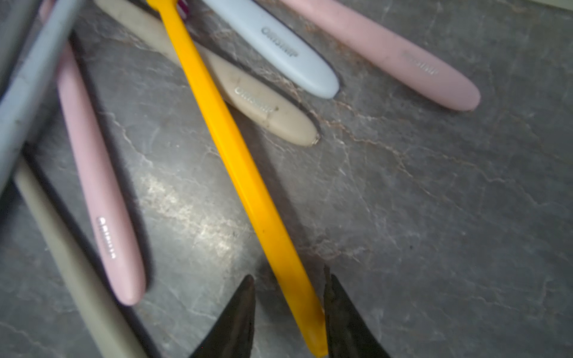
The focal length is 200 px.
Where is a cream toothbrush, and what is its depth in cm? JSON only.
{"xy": [245, 93], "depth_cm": 8.9}
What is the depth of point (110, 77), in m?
0.095
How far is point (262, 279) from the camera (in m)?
0.101
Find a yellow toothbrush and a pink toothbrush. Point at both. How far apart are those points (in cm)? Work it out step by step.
Yellow toothbrush: pixel (305, 313), depth ≈ 8.0 cm
Pink toothbrush: pixel (409, 62), depth ≈ 9.2 cm
Difference in the image plane ≈ 11.1 cm
Depth difference = 9.2 - 8.0 = 1.2 cm
Distance = √(difference in the image plane² + depth difference²) = √(11.1² + 1.2²) = 11.2 cm
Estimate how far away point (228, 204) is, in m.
0.099
